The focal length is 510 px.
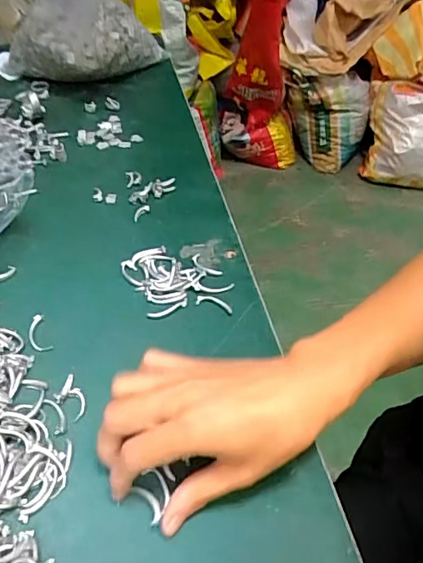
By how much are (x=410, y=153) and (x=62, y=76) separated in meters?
1.39

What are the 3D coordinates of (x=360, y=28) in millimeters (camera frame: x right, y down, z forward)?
(503, -856, 1690)

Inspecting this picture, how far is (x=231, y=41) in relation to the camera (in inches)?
71.19

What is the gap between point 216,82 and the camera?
1.77 metres

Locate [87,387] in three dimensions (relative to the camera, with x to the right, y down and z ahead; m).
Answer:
(-0.081, 0.070, 0.337)

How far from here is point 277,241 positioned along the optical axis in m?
1.55

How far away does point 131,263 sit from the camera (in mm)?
416

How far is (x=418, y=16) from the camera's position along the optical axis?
1.64m

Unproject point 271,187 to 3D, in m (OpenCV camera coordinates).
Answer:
(0.209, -0.324, 1.736)

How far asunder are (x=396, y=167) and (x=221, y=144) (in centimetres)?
61.8

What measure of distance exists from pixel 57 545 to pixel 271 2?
61.08 inches

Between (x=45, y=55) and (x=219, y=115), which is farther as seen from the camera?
(x=219, y=115)

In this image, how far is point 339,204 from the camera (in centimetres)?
169.8

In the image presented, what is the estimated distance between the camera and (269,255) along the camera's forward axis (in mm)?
1497

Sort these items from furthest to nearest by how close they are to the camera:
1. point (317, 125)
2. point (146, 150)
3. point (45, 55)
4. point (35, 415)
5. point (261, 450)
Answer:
point (317, 125) > point (45, 55) > point (146, 150) > point (35, 415) > point (261, 450)

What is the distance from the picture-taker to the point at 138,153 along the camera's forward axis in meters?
0.52

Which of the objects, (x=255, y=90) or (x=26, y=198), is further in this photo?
(x=255, y=90)

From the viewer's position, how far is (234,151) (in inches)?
71.62

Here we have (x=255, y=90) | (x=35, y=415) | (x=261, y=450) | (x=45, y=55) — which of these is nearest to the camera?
(x=261, y=450)

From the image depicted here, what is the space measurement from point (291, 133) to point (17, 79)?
1.33m

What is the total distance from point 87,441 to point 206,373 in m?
0.09

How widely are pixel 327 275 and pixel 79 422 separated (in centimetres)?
121.4

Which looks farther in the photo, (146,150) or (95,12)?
(95,12)
